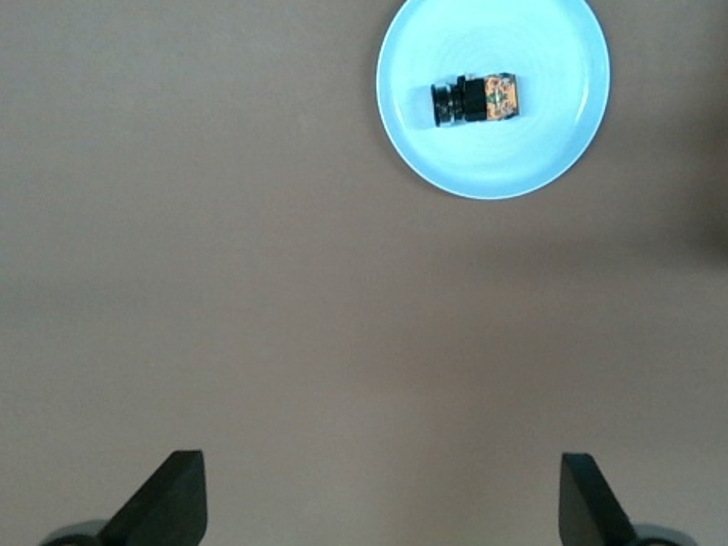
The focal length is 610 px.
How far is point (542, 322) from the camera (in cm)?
56.0
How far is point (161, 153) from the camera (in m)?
0.514
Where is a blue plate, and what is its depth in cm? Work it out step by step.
Position in the image: (556, 128)
Edges: (377, 79), (610, 79)
Apparent size = 610 - 377 = 233 px
True size ≈ 18.8 cm
Distance from the camera = focal length × true size / apparent size = 610 × 18.8 / 233 = 49.2 cm
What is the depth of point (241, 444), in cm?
59.5
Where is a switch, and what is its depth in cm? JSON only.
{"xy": [475, 103], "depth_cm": 47.3}
